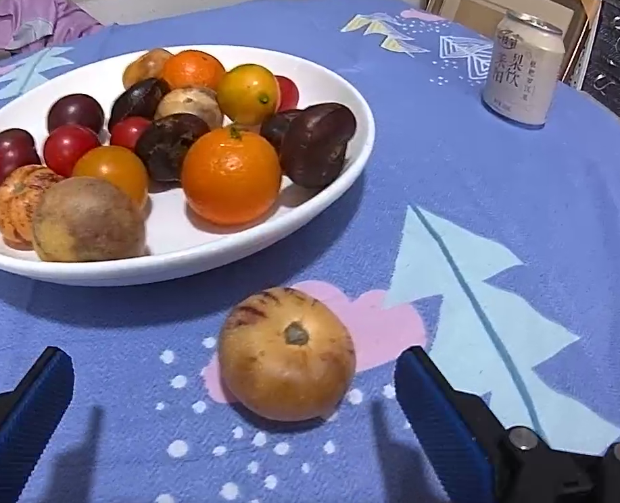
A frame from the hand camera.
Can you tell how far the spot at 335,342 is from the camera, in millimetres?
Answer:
131
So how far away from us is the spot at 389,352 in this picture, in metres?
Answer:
0.162
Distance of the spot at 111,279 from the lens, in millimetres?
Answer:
134
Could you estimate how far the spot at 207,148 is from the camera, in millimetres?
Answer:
171
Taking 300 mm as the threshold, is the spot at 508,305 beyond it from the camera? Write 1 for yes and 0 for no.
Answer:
0
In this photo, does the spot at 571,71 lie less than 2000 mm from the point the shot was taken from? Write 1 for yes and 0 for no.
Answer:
1
